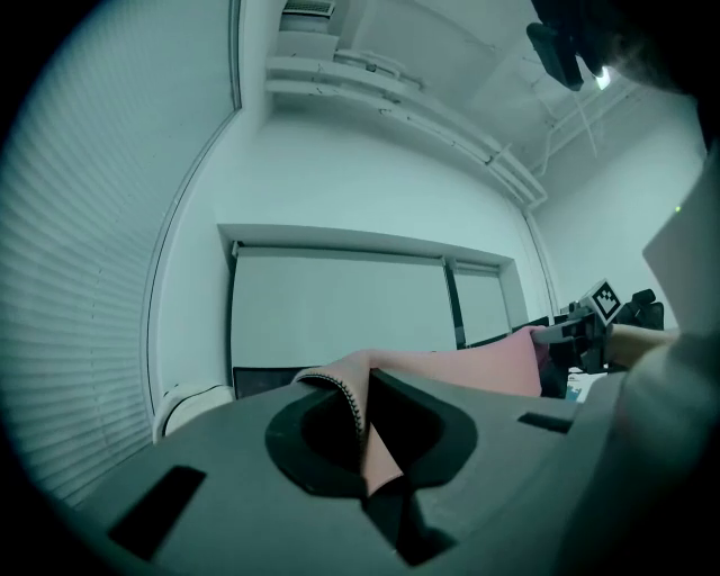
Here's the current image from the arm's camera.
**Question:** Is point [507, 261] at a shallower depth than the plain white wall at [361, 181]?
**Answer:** No

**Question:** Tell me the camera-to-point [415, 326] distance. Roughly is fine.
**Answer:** About 94 cm

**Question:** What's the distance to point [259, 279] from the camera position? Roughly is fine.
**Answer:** About 75 cm

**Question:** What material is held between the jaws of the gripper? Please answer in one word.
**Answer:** Fabric

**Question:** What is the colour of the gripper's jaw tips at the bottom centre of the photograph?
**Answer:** Black

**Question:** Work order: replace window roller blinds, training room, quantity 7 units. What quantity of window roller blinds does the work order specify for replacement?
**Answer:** The work order specifies 7 units.

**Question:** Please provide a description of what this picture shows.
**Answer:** A wide-angle wrist-camera view shows a gripper grasping a piece of pink fabric in a white room with window blinds, exposed ceiling pipes and another device bearing a square marker on the right.

